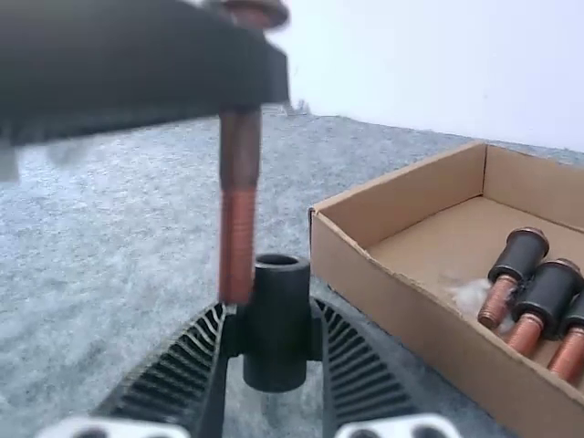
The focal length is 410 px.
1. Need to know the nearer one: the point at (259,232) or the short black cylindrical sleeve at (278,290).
the short black cylindrical sleeve at (278,290)
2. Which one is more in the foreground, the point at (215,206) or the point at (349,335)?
the point at (349,335)
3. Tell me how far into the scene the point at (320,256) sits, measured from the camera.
22.5 centimetres
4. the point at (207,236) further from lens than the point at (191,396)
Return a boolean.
true
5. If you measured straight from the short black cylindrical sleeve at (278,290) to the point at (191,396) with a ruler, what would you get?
3.8 centimetres
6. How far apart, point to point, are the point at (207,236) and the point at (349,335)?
20.2 centimetres
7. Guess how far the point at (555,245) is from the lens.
25.5 centimetres
